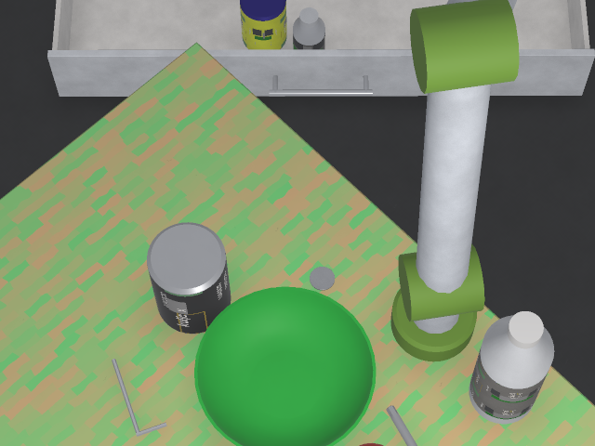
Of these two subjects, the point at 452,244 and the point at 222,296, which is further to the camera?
the point at 222,296

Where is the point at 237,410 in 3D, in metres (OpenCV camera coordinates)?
(-0.058, 0.180, 1.416)

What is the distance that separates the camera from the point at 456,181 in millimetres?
1193

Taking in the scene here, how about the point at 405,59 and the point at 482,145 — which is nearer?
the point at 482,145

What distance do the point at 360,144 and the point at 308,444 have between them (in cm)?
104.2

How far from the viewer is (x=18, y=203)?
1.521 meters

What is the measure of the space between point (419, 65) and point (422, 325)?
15.27 inches

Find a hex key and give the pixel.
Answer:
(129, 405)

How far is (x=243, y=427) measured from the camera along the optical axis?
1.403 m

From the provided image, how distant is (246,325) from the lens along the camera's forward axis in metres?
1.443

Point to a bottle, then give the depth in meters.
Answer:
[510, 368], 1.300 meters

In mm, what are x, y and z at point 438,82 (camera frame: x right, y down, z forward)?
(102, -102, 1072)

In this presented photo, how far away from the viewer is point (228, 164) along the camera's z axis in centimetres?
153.9

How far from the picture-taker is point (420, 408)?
56.09 inches

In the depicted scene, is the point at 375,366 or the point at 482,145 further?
the point at 375,366

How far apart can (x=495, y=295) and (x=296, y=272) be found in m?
0.834

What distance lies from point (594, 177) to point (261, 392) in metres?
1.074

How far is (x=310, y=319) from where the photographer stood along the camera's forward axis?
1446 millimetres

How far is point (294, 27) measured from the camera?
234.8cm
